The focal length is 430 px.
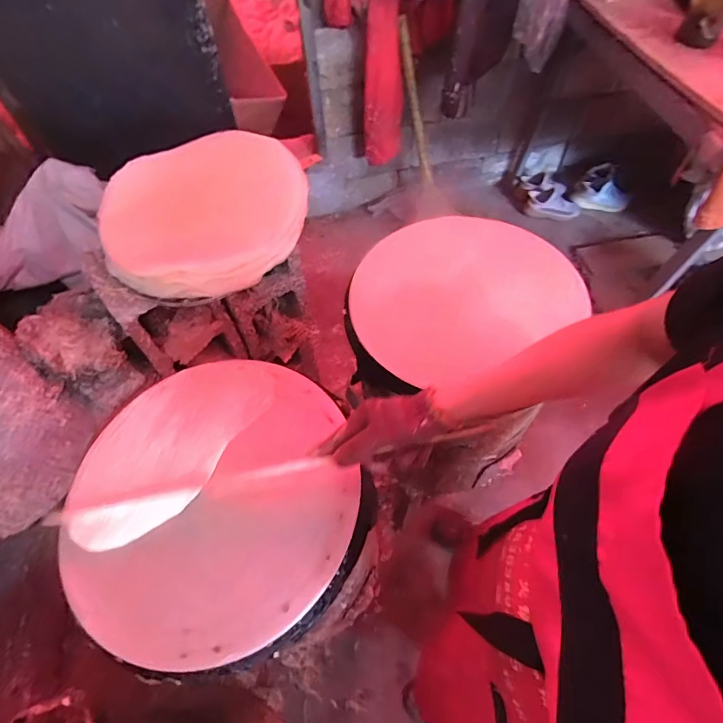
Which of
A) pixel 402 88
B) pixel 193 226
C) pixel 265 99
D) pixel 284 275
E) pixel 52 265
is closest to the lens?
pixel 193 226

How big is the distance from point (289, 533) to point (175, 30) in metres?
0.987

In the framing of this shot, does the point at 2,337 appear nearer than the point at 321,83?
Yes

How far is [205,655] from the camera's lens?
1.492 feet

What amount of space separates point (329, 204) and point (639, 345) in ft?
5.744

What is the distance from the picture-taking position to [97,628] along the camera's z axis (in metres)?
0.478

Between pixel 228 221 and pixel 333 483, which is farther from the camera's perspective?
pixel 228 221

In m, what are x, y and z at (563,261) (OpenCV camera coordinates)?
(0.335, -0.166, 0.719)

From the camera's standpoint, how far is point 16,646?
994 millimetres

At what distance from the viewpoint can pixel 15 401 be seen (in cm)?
72.3

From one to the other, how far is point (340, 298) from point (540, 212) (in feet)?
3.195

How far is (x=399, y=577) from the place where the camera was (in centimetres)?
117.4

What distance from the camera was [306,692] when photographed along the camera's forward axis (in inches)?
41.39

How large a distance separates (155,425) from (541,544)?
0.498 m

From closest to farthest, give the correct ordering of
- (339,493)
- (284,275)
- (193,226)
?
(339,493), (193,226), (284,275)

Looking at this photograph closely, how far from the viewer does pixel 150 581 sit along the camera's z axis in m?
0.496

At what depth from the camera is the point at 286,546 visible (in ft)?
1.641

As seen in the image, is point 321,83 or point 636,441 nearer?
point 636,441

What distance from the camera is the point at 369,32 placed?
4.523ft

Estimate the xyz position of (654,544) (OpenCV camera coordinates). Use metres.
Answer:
(0.141, 0.088, 0.209)

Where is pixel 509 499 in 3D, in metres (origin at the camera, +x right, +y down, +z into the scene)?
(0.414, 0.384, 1.211)

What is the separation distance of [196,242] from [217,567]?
507 millimetres

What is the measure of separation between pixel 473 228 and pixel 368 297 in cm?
21.4
